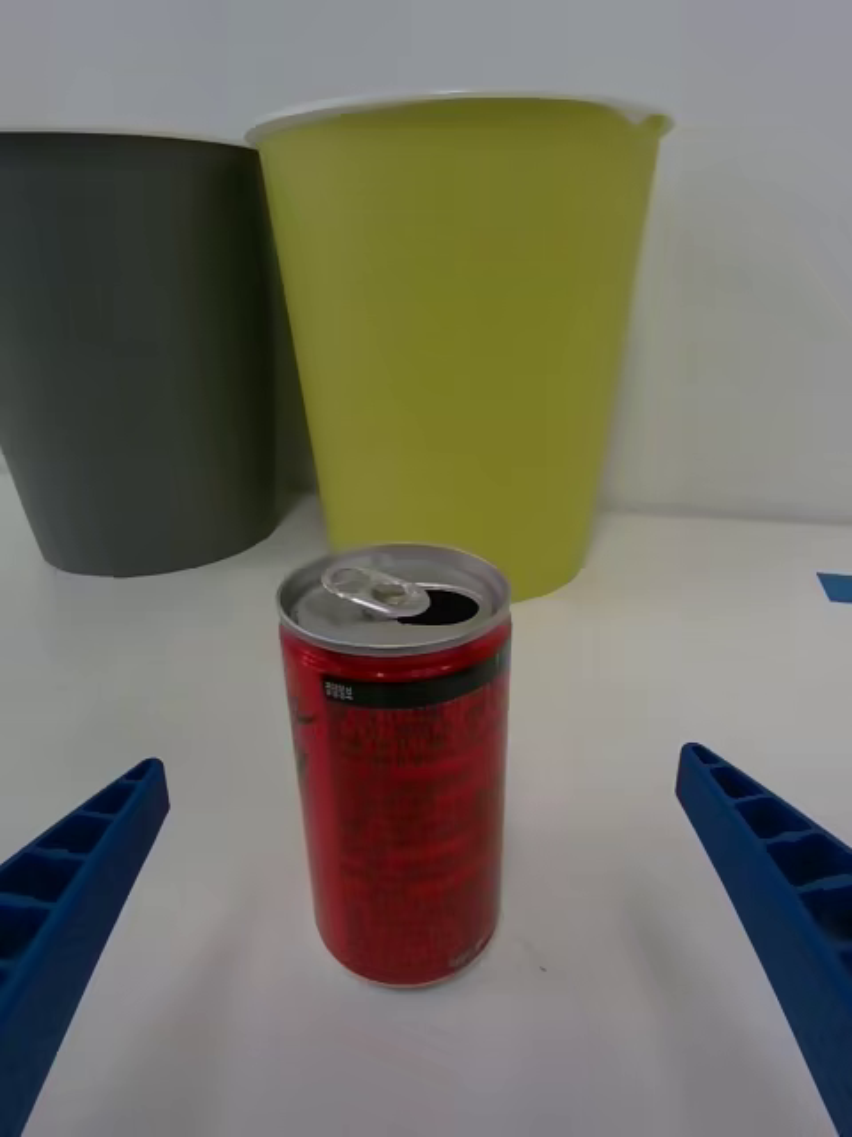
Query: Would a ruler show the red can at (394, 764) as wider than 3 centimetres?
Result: yes
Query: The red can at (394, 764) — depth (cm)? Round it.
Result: 14 centimetres
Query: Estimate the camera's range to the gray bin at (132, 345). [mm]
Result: 358 millimetres
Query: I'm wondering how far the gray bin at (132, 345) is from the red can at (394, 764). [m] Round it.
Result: 0.30 metres
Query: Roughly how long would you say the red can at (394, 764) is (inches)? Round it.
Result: 4 inches
